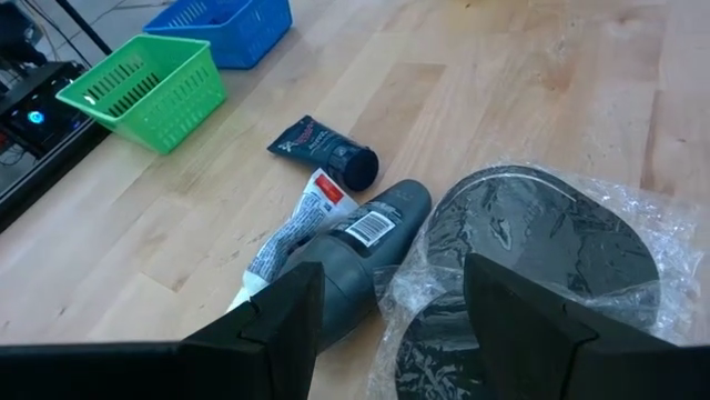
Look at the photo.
estimated depth of the dark grey oblong bottle near x=361, y=250: 7.1 inches
farther target (the dark flat tube near x=323, y=150, the pale sachet near x=297, y=227): The dark flat tube
the surface at x=301, y=379 observed depth: 3.1 inches
the surface at x=373, y=98 range from camera: 11.9 inches
the surface at x=570, y=107 depth estimate: 9.1 inches
real distance the dark grey oblong bottle near x=361, y=250 to the surface at x=247, y=132: 7.9 inches
